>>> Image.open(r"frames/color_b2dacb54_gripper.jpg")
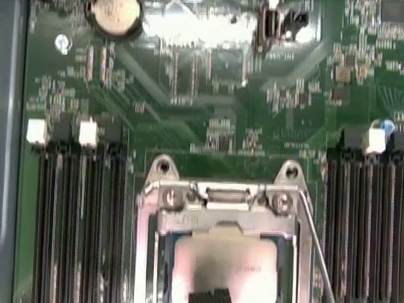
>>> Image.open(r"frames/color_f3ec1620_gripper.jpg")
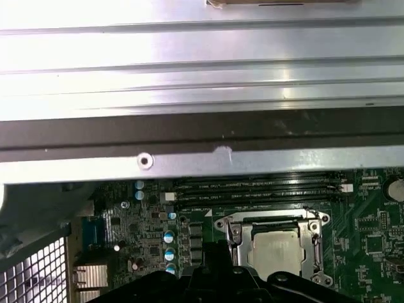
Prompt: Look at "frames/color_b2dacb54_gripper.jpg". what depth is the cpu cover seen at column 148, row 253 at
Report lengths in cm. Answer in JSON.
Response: {"result_cm": 16.8}

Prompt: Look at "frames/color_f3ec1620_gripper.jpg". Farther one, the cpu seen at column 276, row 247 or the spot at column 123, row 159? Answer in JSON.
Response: {"result": "cpu seen at column 276, row 247"}

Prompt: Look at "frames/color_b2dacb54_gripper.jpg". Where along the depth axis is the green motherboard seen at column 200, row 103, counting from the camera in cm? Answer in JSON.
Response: {"result_cm": 17.4}

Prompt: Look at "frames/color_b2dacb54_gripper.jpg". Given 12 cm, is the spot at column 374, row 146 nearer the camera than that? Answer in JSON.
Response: {"result": false}

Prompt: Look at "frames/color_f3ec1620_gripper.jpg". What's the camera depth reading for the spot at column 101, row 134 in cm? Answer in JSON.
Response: {"result_cm": 7.2}

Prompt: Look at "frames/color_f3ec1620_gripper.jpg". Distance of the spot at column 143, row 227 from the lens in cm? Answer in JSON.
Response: {"result_cm": 22.0}

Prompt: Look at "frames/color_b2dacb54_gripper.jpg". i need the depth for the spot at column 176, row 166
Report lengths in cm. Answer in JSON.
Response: {"result_cm": 17.3}

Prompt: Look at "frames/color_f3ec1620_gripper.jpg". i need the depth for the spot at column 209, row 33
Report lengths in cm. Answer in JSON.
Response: {"result_cm": 24.7}

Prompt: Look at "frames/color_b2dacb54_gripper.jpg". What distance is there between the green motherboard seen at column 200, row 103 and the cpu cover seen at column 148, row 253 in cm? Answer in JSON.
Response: {"result_cm": 6.8}

